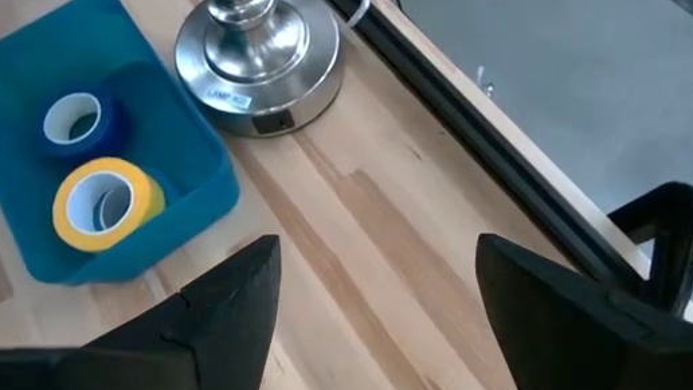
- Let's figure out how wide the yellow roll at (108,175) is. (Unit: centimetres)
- 6.2 centimetres
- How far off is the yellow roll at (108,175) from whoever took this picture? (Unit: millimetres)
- 275 millimetres
